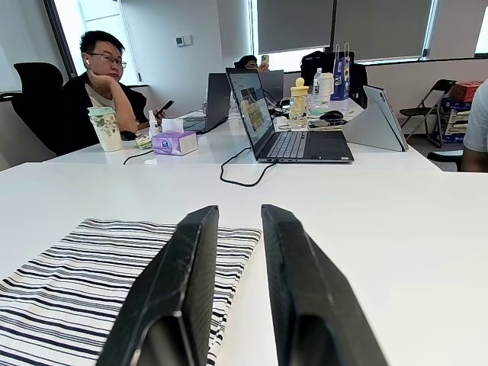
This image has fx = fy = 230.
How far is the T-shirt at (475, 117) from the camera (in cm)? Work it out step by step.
Real size ≈ 19.2 cm
Edge pixels: (475, 93), (475, 151)
Apparent size = 151 − 93 = 58 px
Distance from the camera = focal length × real size ÷ apparent size = 230 × 19.2 ÷ 58 = 76.1 cm
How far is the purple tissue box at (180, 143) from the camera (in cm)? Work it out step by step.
Real size ≈ 14.4 cm
Edge pixels: (153, 145), (197, 142)
Apparent size = √((197 − 153)² + (145 − 142)²) = 44 px
Distance from the camera = focal length × real size ÷ apparent size = 230 × 14.4 ÷ 44 = 75.3 cm
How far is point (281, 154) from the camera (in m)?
0.640
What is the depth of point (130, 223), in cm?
40.5
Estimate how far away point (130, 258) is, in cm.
32.5
